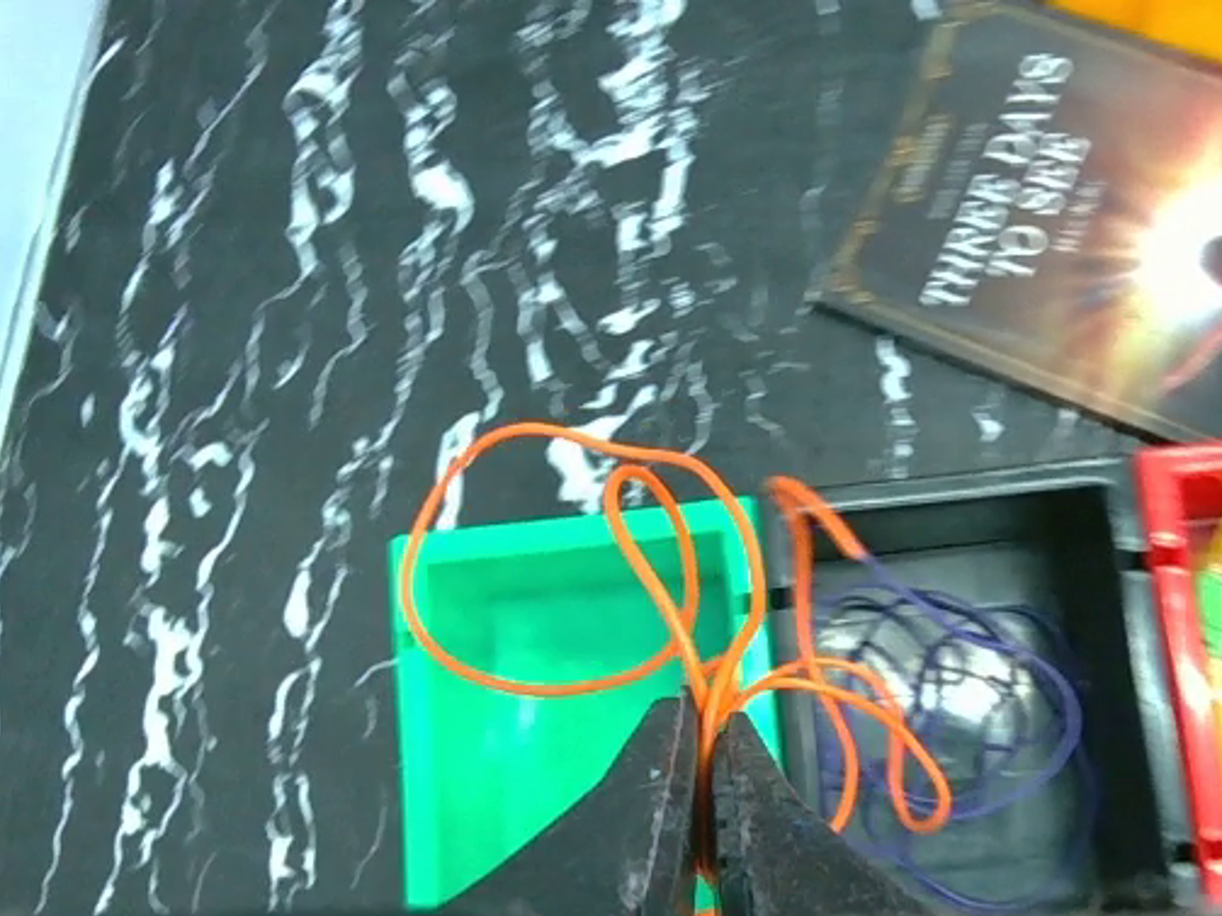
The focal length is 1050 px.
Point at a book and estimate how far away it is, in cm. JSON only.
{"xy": [1135, 229], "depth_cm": 40.9}
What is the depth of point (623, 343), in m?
0.43
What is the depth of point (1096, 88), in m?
0.41
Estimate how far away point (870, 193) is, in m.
0.42
